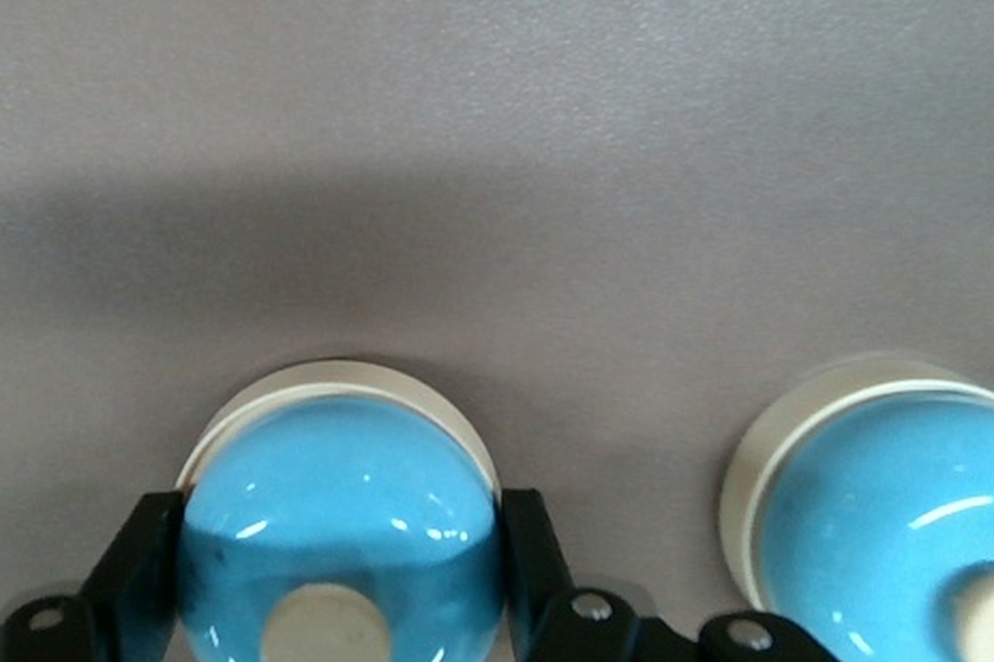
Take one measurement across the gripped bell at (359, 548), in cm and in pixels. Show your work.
Actual size ≈ 5.1 cm
Endpoints: (181, 548), (500, 548)
Apparent size = 500 - 181 = 319 px
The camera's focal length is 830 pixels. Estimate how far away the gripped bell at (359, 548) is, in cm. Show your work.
Distance from the camera = focal length × actual size / apparent size = 830 × 5.1 / 319 = 13.3 cm
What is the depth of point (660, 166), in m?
0.158
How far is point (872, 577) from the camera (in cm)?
12.9
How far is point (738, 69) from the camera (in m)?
0.155
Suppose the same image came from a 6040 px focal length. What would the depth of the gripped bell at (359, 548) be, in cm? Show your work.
Distance from the camera = focal length × actual size / apparent size = 6040 × 5.1 / 319 = 96.6 cm
